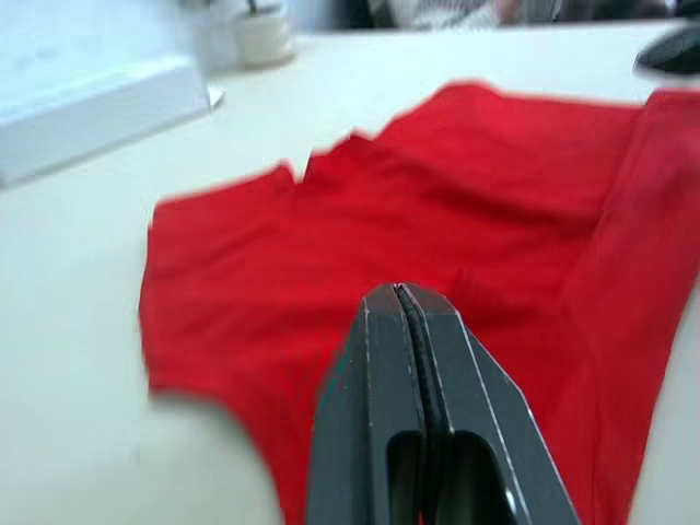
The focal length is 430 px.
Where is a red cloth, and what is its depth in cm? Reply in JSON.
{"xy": [548, 213], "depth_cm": 25.0}
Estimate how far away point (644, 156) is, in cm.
27.3
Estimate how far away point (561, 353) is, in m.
0.175
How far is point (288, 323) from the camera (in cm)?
20.9
